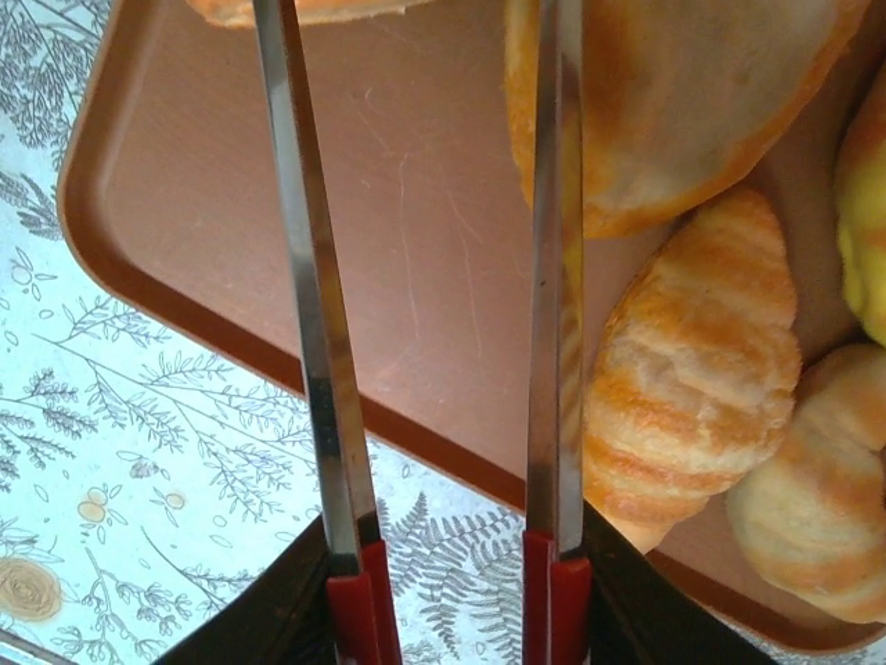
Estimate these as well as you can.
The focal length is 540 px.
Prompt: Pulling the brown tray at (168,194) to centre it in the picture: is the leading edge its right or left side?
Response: right

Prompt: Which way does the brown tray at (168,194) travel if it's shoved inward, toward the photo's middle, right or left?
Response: right

